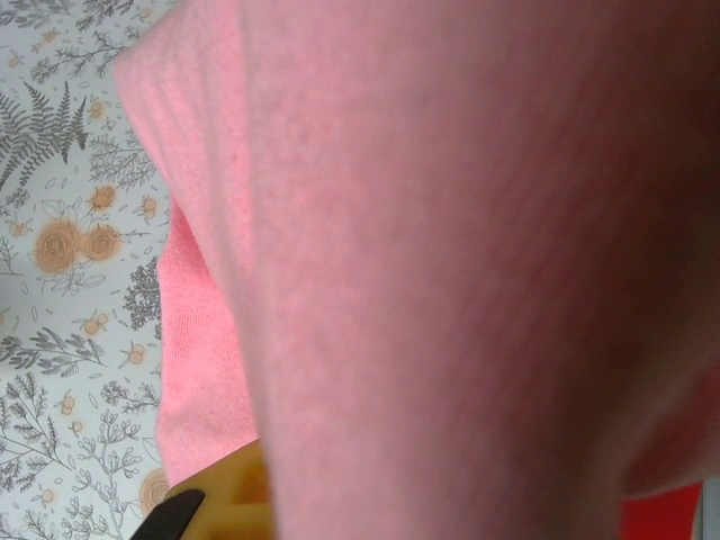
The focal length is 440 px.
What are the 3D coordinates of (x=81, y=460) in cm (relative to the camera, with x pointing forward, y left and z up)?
(33.0, 21.4, -14.5)

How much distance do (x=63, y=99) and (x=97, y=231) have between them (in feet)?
0.428

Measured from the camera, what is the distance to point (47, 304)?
355 mm

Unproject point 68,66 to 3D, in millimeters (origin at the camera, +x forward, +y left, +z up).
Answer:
(389, 264, 181)

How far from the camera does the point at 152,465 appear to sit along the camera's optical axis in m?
0.320

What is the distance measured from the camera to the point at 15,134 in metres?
0.387

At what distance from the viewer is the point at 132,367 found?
334mm

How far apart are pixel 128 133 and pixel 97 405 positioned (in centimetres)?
22.2

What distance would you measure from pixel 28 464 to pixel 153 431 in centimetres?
10.9

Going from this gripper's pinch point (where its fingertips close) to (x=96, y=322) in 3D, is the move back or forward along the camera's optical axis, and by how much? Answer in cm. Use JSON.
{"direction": "forward", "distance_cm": 25.2}

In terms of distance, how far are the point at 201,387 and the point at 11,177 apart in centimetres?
38.7

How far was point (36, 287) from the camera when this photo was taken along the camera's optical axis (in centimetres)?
36.0

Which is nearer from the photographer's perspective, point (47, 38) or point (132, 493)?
point (132, 493)

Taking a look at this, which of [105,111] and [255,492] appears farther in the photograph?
[105,111]

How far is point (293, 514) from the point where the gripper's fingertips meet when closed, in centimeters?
3.7

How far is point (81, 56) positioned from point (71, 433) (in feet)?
1.057

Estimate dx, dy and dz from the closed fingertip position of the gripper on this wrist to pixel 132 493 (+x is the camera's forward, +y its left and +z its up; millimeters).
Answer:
(226, 171, -129)

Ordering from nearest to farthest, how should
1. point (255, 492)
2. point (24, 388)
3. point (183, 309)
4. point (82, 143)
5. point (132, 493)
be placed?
point (255, 492)
point (183, 309)
point (132, 493)
point (24, 388)
point (82, 143)

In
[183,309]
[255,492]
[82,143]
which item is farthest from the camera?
[82,143]

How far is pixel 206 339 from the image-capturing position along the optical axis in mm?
121

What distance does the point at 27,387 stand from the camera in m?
0.347

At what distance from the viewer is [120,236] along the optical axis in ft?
1.159

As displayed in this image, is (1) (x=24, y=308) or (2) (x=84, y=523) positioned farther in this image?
(1) (x=24, y=308)

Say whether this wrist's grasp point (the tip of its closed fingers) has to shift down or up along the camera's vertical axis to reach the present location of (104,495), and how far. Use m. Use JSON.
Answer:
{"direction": "down", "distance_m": 0.132}

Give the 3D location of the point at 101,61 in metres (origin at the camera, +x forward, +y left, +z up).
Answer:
(0.383, 0.231, 0.184)

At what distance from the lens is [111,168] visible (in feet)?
1.197
